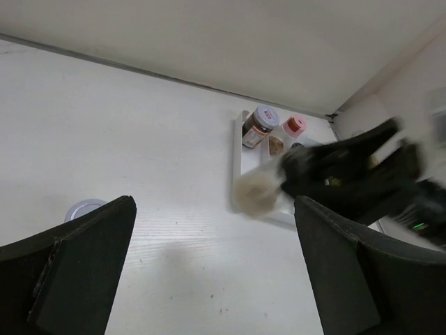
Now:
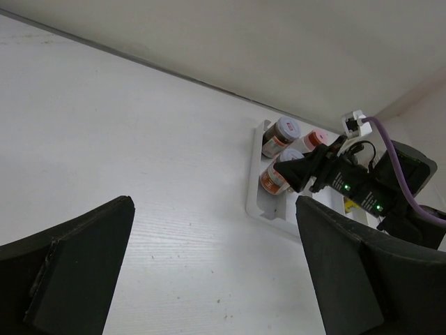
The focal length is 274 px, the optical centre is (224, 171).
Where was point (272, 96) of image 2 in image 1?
[248, 86]
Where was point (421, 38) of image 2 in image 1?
[388, 14]
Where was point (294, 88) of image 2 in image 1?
[269, 76]
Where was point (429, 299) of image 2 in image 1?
on the gripper
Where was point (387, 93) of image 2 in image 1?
[362, 72]
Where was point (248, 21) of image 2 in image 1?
[214, 13]
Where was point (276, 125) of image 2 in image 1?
[254, 114]
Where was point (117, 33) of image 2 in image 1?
[81, 37]
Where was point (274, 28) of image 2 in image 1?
[241, 17]
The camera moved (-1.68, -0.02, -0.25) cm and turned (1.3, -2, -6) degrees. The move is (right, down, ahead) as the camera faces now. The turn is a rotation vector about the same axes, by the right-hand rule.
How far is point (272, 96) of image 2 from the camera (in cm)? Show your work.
Match in image 1: (248, 86)
Lens distortion: small
Without the rotation = (248, 86) rotated by (-1.3, 2, 6) degrees = (266, 96)
Parallax in x = 266 - 272 = -6 px, too small to triangulate
Estimated depth ≈ 77.6 cm
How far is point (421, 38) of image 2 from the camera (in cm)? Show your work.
Match in image 1: (388, 14)
Lens distortion: small
Without the rotation = (388, 14) rotated by (-1.3, 2, 6) degrees = (415, 37)
Parallax in x = 415 - 421 = -6 px, too small to triangulate
Estimated depth ≈ 65.3 cm
